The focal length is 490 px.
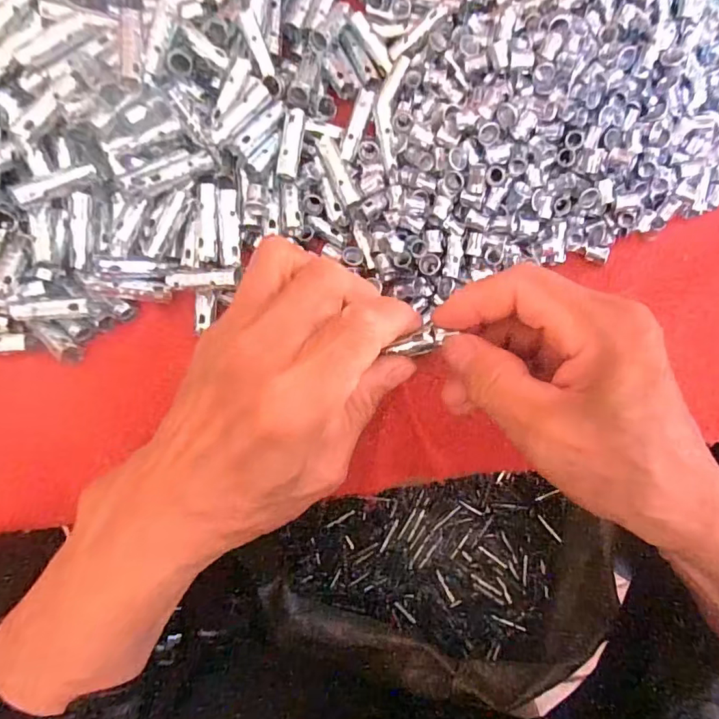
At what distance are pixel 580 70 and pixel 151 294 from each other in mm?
258

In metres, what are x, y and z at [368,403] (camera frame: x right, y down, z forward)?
(0.005, 0.019, 0.210)

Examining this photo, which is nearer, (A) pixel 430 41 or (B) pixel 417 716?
(A) pixel 430 41

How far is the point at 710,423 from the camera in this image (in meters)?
0.250

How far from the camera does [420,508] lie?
543mm

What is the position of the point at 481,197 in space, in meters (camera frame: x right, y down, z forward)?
(0.066, -0.086, 0.258)

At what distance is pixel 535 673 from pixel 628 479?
1.112 feet

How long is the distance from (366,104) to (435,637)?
0.521 m

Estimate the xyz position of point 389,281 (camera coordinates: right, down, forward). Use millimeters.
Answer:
(19, -43, 275)

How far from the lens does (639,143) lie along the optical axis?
0.249 m

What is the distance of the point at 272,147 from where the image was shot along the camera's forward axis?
0.910 feet

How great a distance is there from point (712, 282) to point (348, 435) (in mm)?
226

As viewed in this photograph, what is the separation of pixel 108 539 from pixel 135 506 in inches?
0.67

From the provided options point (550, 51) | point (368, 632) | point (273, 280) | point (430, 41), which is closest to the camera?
point (273, 280)

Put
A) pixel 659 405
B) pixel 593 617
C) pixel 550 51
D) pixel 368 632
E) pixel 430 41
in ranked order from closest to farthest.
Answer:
pixel 659 405
pixel 550 51
pixel 430 41
pixel 593 617
pixel 368 632

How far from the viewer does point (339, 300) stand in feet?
0.659

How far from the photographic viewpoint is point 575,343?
6.74 inches

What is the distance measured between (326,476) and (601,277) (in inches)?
7.55

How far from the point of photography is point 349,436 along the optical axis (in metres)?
0.207

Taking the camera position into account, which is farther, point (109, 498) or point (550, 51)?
point (550, 51)

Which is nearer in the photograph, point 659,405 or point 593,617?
point 659,405

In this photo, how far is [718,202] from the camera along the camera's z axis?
266 millimetres

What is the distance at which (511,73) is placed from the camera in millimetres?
253
